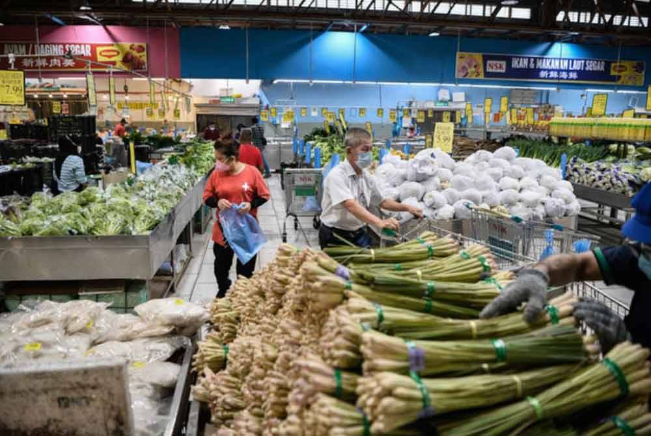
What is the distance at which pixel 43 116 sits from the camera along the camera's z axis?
20656 mm

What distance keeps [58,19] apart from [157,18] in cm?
300

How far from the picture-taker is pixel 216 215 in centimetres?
509

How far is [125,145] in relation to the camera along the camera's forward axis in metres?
13.3

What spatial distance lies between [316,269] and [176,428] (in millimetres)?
1094

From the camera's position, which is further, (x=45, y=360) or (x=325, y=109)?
(x=325, y=109)

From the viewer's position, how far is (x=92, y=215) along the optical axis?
14.8 feet

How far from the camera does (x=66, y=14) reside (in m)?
13.4

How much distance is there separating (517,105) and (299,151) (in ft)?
39.4

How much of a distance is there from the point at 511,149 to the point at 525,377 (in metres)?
5.25

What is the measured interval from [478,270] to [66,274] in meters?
3.40

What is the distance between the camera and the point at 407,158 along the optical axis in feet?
28.3

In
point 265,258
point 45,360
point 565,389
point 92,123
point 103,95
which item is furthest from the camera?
point 103,95

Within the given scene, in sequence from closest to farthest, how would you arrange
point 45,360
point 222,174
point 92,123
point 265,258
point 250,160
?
point 45,360 → point 222,174 → point 265,258 → point 250,160 → point 92,123

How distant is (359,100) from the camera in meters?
20.3

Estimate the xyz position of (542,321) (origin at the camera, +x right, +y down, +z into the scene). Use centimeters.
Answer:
(62, 29, 150)

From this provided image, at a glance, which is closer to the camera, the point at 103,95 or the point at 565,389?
the point at 565,389

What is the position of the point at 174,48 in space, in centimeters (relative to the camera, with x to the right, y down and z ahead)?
(-425, -476, 1474)

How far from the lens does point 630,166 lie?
8266mm

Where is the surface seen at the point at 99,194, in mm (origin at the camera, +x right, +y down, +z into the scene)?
(-2379, -250, 5520)

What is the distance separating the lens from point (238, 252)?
486cm

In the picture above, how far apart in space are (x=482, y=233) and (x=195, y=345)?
2.64m

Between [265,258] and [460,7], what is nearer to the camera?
[265,258]
